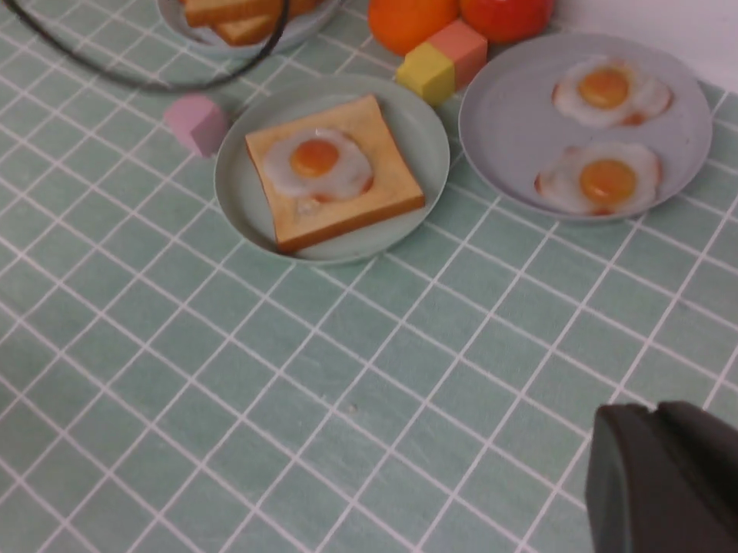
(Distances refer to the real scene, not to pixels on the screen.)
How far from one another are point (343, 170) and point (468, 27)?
0.554 feet

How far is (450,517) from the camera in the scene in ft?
1.390

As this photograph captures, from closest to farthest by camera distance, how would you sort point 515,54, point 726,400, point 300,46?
point 726,400 → point 515,54 → point 300,46

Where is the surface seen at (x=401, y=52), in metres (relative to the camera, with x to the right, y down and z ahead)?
(0.028, -0.193, 0.605)

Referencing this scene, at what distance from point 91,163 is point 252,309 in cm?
22.3

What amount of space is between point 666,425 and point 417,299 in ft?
1.323

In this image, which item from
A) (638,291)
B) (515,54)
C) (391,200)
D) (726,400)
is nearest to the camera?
(726,400)

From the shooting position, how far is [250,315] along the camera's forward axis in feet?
1.691

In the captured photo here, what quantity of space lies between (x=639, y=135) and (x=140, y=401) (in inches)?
16.64

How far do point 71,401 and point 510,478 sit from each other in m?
0.310

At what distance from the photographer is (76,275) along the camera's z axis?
556mm

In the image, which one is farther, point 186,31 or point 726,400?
point 186,31

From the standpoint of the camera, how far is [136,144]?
0.621 m

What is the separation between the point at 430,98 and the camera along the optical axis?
579 mm

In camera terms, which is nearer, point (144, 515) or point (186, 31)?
point (144, 515)

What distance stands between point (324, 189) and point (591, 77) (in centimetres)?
23.8

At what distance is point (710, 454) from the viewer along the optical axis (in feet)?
0.304

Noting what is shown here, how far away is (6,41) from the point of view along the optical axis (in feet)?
2.372

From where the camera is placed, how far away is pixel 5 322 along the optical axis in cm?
54.2

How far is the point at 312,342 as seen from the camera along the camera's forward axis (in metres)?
0.497

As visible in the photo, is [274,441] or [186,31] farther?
[186,31]

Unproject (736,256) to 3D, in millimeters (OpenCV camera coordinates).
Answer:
(254, -13, 486)

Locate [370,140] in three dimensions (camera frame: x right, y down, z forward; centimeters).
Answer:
(0.1, -10.9, 55.9)
